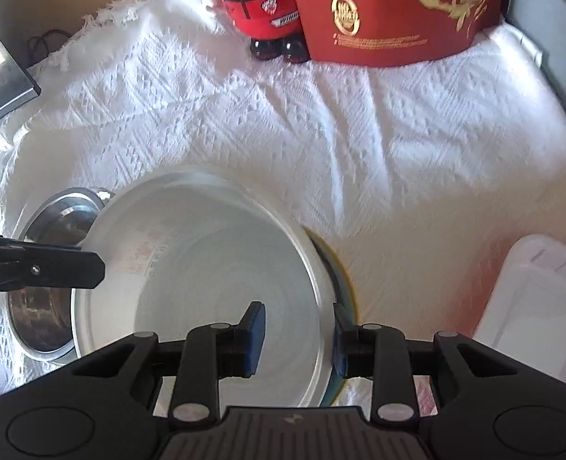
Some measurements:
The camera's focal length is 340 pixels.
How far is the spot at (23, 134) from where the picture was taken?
15.7 inches
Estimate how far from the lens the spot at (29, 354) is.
9.9 inches
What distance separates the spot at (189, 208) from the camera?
5.9 inches
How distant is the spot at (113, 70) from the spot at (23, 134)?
6.8 inches
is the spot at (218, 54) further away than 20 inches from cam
No
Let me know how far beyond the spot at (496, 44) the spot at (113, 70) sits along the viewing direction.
4.1 inches
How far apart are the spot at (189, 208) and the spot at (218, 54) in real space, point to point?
12.9 inches
